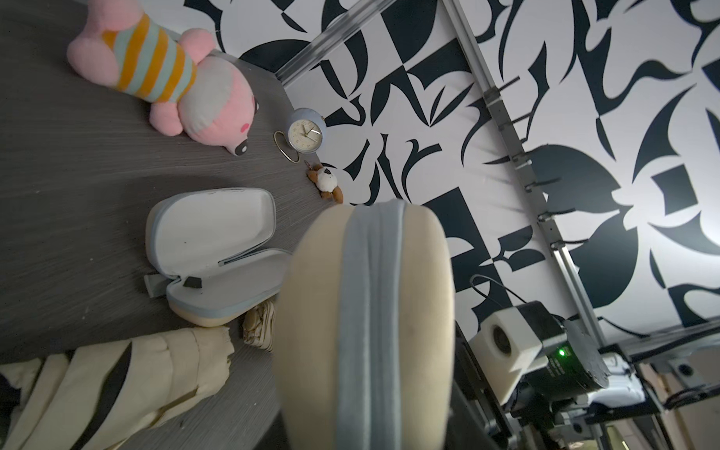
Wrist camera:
Measured in 3D, the distance from pixel <186, 213> to pixel <565, 158> is 75 cm.
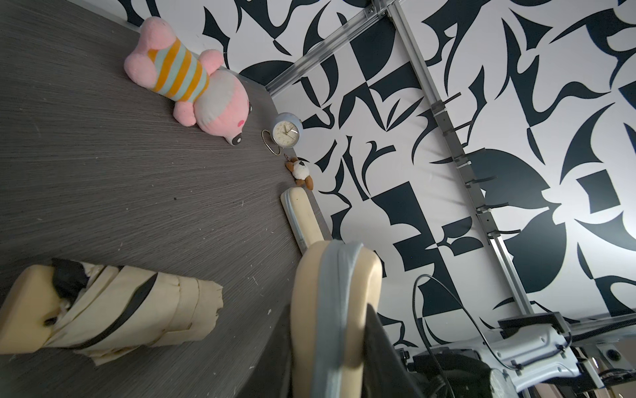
Measured in 3D, the distance from pixel <315, 72> to pixel <496, 117> is 56 cm.
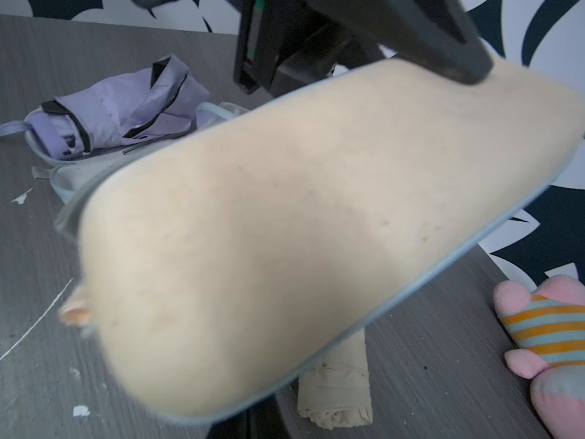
Measured in 3D, the distance from pixel <386, 418> to pixel <454, 15> is 29 cm.
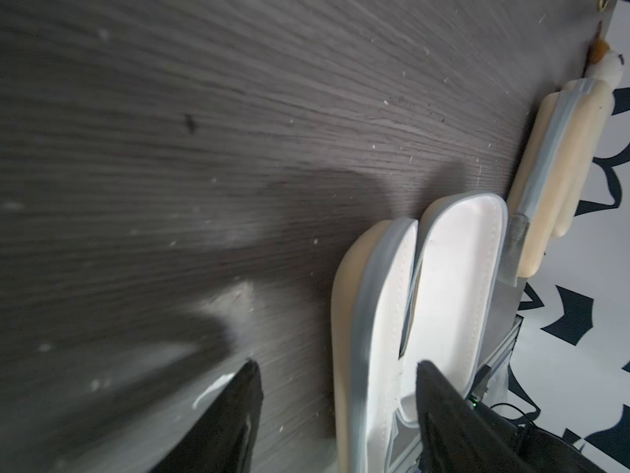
Measured in 3D, the distance from pixel <560, 18> to pixel <199, 406> is 39 cm.
